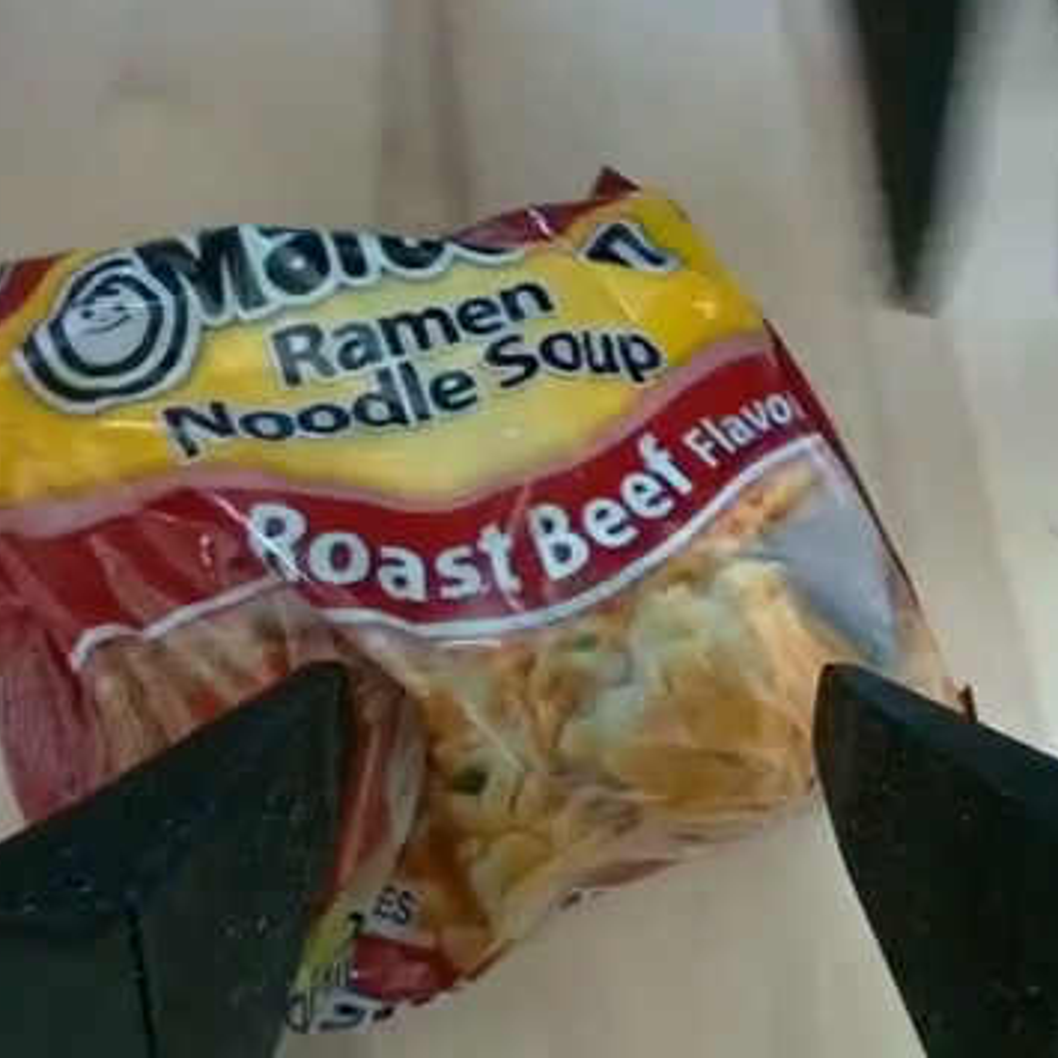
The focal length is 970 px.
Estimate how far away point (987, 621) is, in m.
0.171
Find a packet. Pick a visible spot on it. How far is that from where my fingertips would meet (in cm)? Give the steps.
Where the fingertips would meet: at (574, 699), depth ≈ 11.0 cm
Packet: at (448, 463), depth ≈ 11.7 cm
Forward = object depth - fingertip depth = 11.7 - 11.0 = 0.7 cm
Right of the fingertips ≈ -1.5 cm
Down from the fingertips ≈ -2.7 cm
Total distance = √(forward² + right² + down²) = √(0.7² + (-1.5)² + (-2.7)²) = 3.2 cm
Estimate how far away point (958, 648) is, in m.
0.167
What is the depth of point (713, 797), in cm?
11.4
